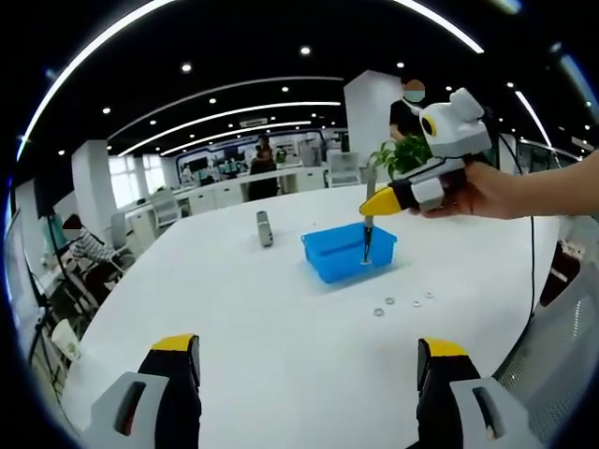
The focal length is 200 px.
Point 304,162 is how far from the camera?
337.5 cm

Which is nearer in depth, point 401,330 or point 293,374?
point 293,374

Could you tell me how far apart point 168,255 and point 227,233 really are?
23.1 cm

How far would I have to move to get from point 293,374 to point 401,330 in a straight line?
15.4 cm

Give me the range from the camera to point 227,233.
64.2 cm

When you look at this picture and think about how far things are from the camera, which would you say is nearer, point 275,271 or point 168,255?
point 275,271

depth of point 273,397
16.7 cm

